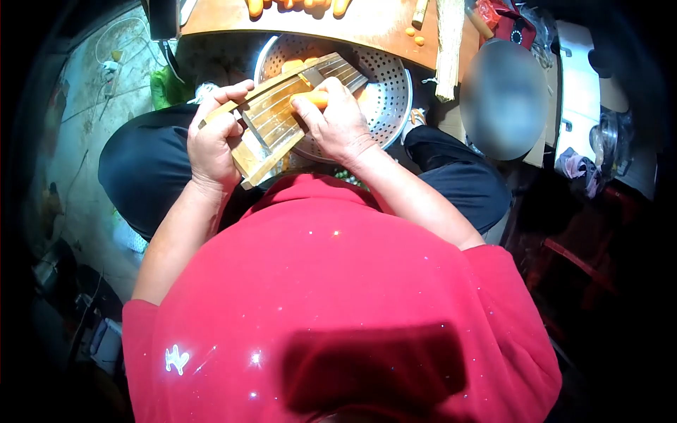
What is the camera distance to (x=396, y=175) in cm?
27.1

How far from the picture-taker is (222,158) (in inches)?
7.64

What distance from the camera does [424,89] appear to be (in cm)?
62.1

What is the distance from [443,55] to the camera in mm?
362

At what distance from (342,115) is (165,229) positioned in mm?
254

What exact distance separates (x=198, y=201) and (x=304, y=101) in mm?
178

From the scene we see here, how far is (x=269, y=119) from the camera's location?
0.828 feet

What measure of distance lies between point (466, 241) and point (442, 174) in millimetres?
159

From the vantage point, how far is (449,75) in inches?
14.81

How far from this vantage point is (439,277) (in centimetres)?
15.5

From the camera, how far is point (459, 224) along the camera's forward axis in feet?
0.84

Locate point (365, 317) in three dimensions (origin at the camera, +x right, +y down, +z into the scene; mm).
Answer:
(17, 77, 133)

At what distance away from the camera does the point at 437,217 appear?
0.836 ft

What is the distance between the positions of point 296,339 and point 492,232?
143.9 cm

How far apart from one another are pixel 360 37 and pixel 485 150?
626 millimetres

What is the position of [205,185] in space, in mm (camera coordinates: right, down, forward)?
(-147, -19, 202)

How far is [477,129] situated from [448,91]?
16.56 inches

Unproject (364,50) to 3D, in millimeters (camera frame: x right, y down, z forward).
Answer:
(58, -382, 443)
